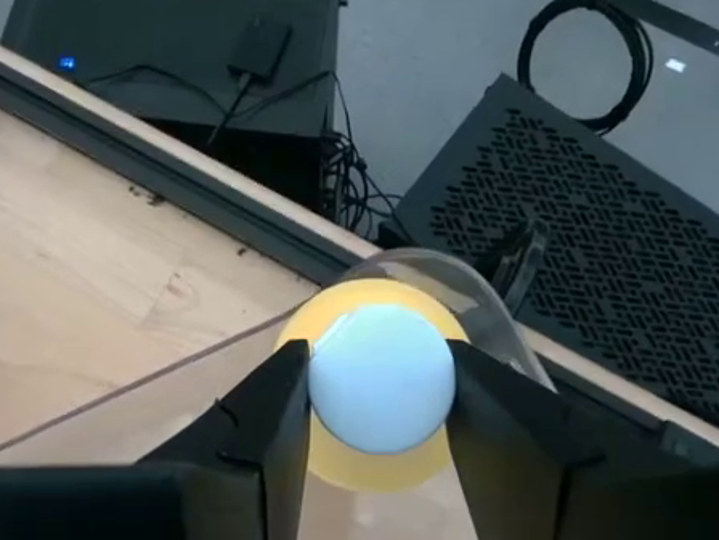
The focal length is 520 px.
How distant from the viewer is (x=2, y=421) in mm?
239

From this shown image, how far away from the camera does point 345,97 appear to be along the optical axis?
3.870 ft

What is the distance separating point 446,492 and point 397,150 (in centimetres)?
98.3

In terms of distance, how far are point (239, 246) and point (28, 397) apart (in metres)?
0.128

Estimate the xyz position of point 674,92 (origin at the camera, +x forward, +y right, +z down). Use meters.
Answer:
(1.255, 0.733, -0.414)

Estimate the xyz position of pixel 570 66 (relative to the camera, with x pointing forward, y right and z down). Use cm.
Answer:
(116.9, 46.1, -44.6)

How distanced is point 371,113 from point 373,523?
104.7 centimetres

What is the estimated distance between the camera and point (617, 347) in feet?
1.778

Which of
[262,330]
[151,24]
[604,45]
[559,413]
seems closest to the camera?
[559,413]

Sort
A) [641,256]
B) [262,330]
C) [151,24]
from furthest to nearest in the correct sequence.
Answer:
[151,24] → [641,256] → [262,330]

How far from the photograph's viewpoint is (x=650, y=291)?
557 mm

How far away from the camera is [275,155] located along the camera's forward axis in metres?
0.695

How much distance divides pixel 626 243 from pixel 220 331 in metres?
0.474

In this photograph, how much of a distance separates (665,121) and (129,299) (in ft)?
4.347

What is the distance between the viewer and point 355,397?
9.6cm

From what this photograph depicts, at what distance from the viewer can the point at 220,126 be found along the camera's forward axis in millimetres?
670

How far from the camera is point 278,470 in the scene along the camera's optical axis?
68mm

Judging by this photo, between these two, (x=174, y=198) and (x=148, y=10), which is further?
(x=148, y=10)

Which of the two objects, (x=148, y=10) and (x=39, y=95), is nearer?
(x=39, y=95)

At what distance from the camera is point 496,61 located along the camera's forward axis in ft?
4.010

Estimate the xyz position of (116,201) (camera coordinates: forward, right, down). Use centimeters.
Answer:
(26.9, -13.0, -3.7)

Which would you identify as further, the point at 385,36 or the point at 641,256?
the point at 385,36

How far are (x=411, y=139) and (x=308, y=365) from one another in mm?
1119
